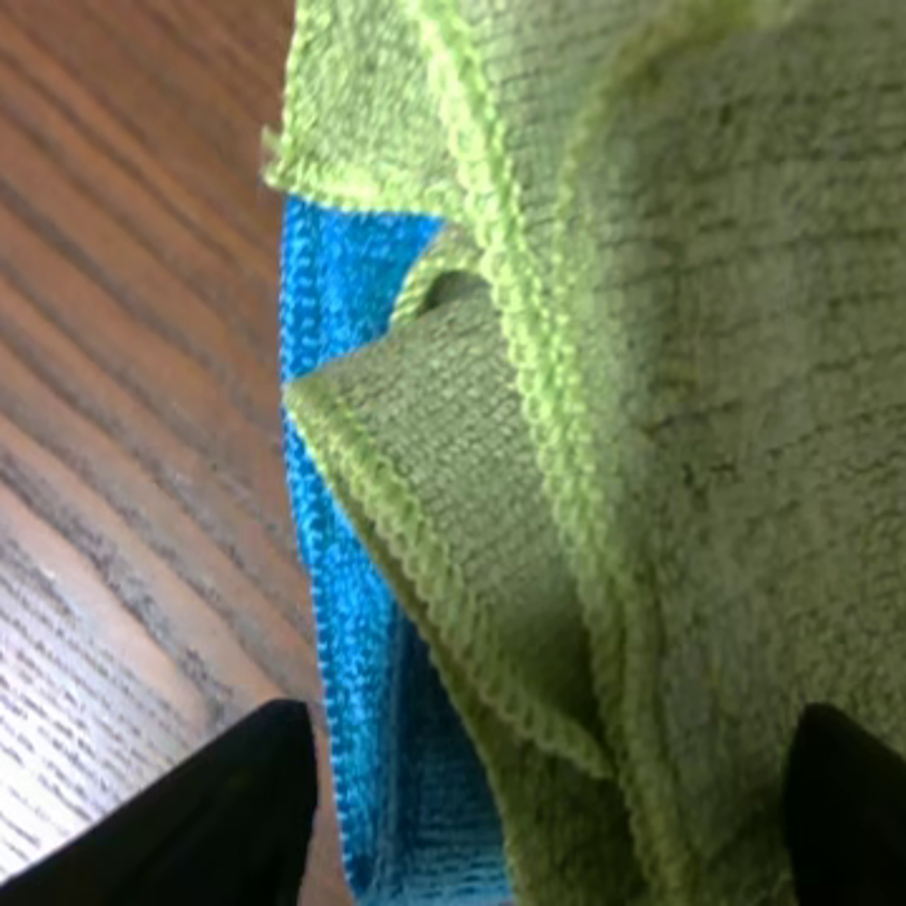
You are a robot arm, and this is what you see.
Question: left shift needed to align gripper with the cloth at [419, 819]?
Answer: Yes.

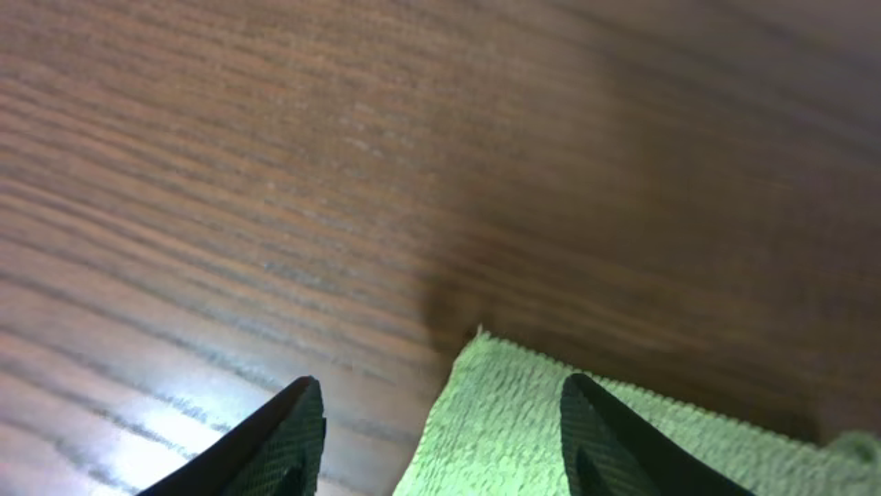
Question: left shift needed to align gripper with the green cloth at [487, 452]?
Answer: No.

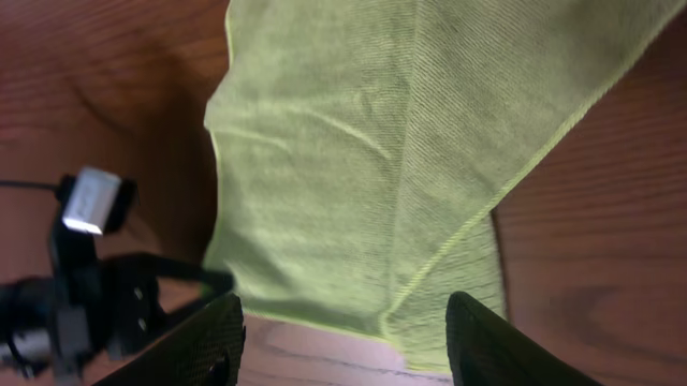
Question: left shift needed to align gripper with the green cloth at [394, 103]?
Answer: No.

